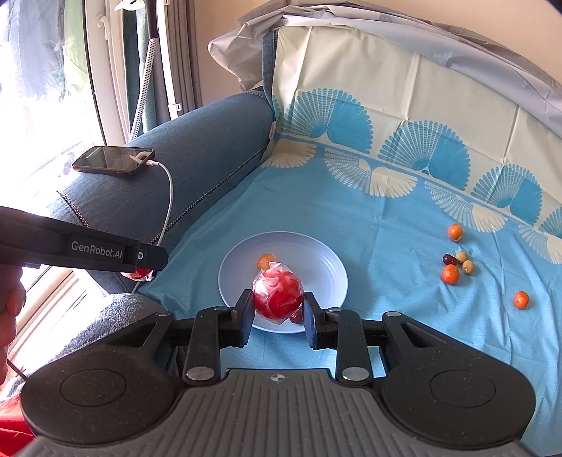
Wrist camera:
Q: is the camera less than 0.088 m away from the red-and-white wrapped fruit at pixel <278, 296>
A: No
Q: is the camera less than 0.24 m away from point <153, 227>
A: No
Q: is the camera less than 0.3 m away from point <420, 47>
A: No
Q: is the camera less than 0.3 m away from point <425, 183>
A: No
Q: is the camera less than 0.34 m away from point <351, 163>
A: No
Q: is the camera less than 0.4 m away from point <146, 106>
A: No
